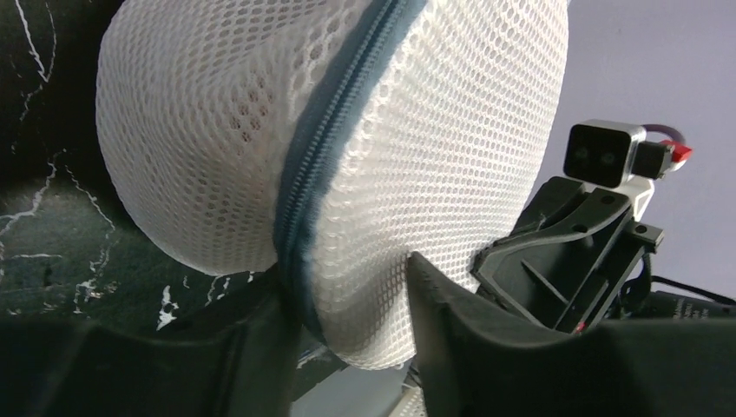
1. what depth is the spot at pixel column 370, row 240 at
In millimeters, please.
112
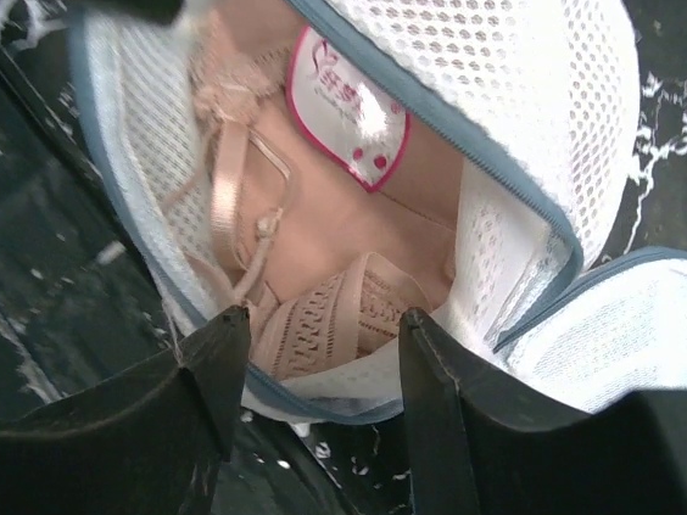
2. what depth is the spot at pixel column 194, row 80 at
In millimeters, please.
188
